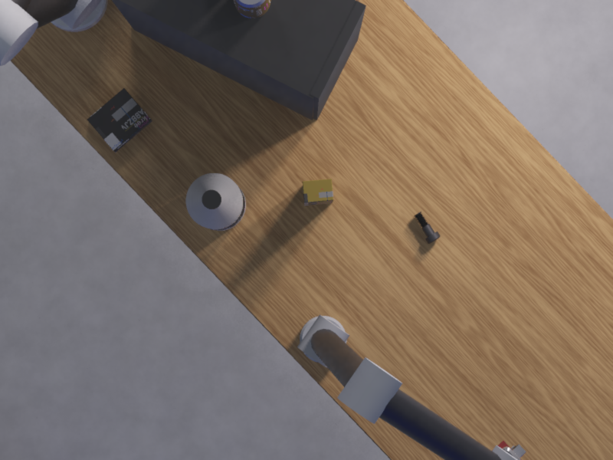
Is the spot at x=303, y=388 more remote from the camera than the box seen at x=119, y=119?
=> Yes
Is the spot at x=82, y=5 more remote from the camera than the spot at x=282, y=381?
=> No
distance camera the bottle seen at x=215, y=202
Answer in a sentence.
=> The bottle seen at x=215, y=202 sits about 10.3 ft away.
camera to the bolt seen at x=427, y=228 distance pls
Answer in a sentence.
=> I'd say 11.3 ft.
